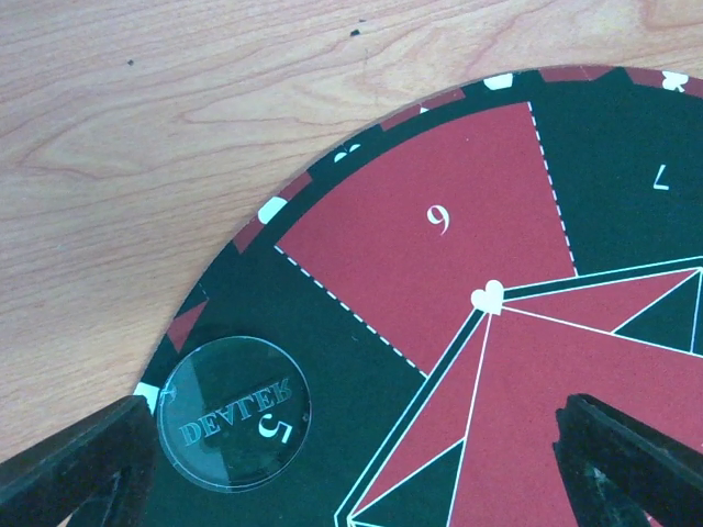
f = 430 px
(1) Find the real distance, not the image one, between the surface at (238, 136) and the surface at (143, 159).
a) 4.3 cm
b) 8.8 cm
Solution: a
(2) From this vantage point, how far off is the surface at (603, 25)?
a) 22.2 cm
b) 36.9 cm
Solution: a
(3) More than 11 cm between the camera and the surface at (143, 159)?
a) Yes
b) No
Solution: a
